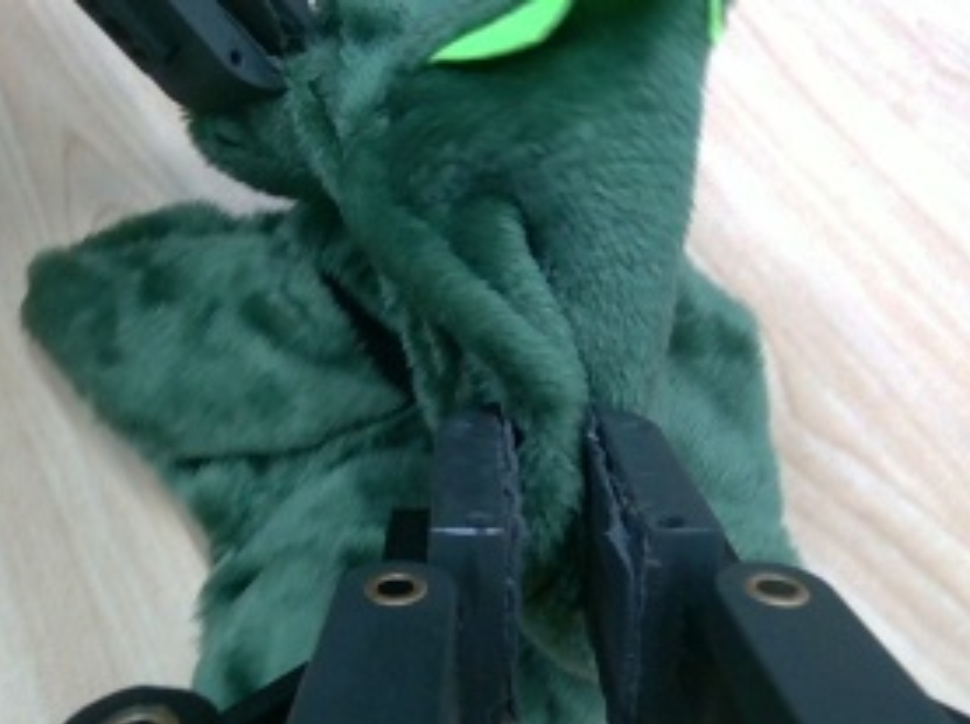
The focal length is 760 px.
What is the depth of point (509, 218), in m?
0.110
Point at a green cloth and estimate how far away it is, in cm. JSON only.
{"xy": [470, 257], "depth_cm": 10.9}
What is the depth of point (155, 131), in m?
0.216
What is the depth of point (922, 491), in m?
0.187
